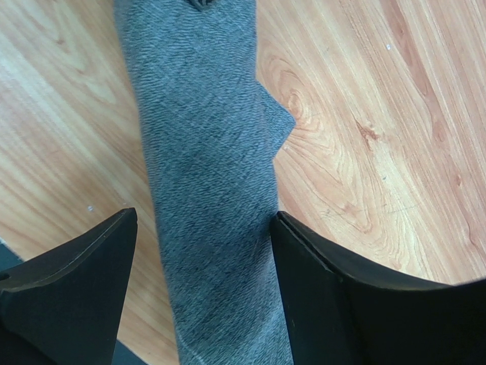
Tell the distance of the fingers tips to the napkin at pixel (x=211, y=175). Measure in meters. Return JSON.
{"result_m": 0.025}

